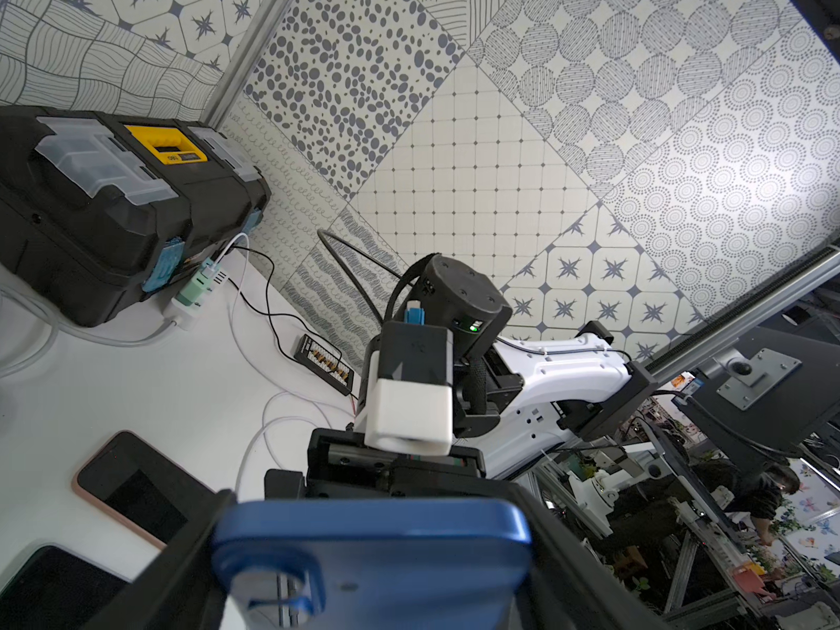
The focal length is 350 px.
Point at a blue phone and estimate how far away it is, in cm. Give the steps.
Location: (376, 563)
Edges: (212, 564), (529, 564)
Span in the image = 529 - 212 = 317 px
Real span ≈ 6.8 cm
Distance from the camera = focal length × real span / span in the image = 350 × 6.8 / 317 = 7.5 cm
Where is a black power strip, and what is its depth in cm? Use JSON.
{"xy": [313, 357], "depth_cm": 75.0}
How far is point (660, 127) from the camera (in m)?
0.617
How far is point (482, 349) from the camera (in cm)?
26.5
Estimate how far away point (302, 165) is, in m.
0.793
